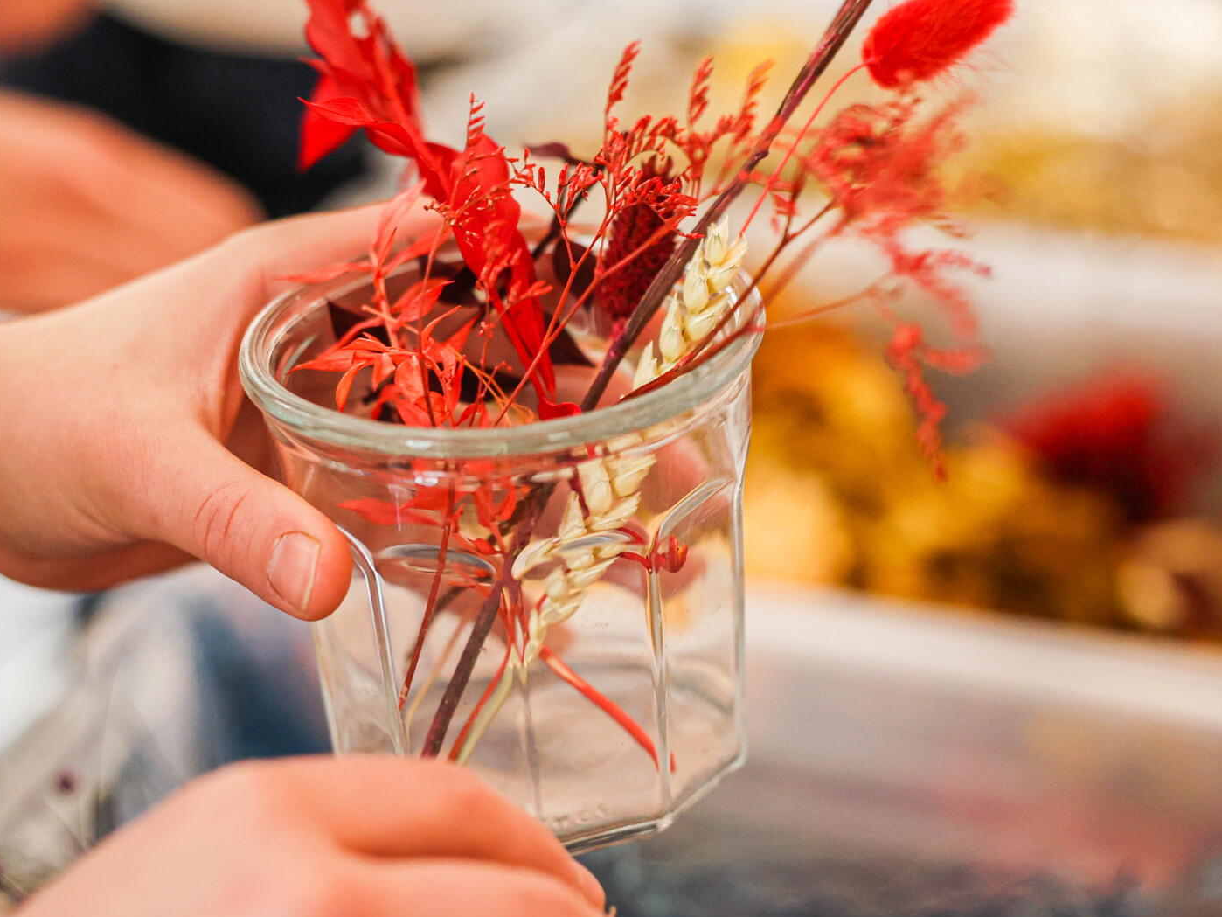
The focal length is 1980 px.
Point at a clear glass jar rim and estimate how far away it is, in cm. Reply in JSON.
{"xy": [485, 437], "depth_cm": 31.1}
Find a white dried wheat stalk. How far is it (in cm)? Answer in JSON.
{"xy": [616, 474], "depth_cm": 32.4}
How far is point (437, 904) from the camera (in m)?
0.284
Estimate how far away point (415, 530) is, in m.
0.335
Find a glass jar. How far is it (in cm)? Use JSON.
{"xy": [538, 581], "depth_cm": 33.6}
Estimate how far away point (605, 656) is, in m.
0.360
